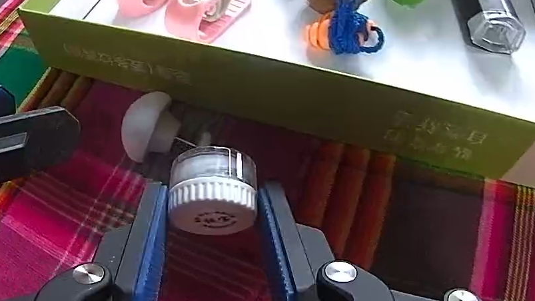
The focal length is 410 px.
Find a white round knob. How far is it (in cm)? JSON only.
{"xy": [145, 122], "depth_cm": 13.4}
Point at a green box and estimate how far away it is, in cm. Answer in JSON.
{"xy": [278, 99], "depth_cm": 13.7}
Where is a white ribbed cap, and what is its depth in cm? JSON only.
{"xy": [213, 199], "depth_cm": 11.0}
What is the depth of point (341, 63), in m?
0.17
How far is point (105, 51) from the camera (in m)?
0.15
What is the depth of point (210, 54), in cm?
13.2
